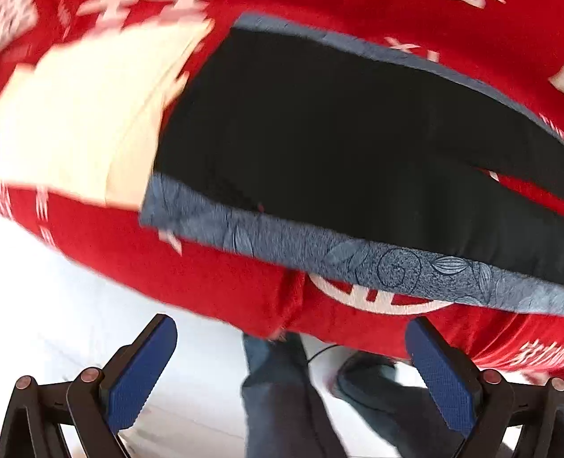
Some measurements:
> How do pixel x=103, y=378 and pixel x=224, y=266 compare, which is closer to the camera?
pixel x=103, y=378
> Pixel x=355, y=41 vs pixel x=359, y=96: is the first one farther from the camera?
Yes.
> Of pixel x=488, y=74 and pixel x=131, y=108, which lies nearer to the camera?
pixel x=131, y=108
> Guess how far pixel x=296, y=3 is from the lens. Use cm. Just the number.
34.4
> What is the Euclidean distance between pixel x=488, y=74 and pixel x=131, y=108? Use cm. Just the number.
54.9
